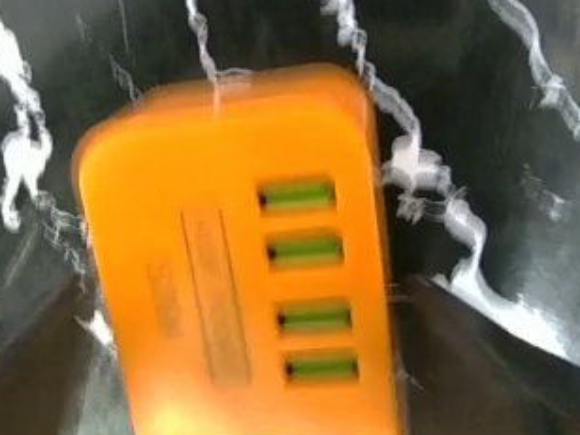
Prompt: how far is it pixel 464,34 to pixel 563,249
(A) 2 cm
(B) 5 cm
Response: B

Prompt: Where along the depth axis is pixel 413,95, counting from the camera?
(A) 21 cm
(B) 14 cm
Response: B

Prompt: Please report the distance between the lens and pixel 409,343.
(A) 13 cm
(B) 27 cm
Response: A

Prompt: i need the depth for pixel 530,275
(A) 9 cm
(B) 15 cm
(C) 3 cm
(D) 5 cm
Response: B

Prompt: Can you tell how far pixel 336,44 is from the camera?
(A) 7 cm
(B) 59 cm
(C) 14 cm
(D) 29 cm
Response: C

Prompt: From pixel 409,343, how far is pixel 336,44?
(A) 6 cm
(B) 10 cm
Response: A

Prompt: What depth would a depth sensor at the camera report for pixel 435,48?
(A) 6 cm
(B) 14 cm
Response: B

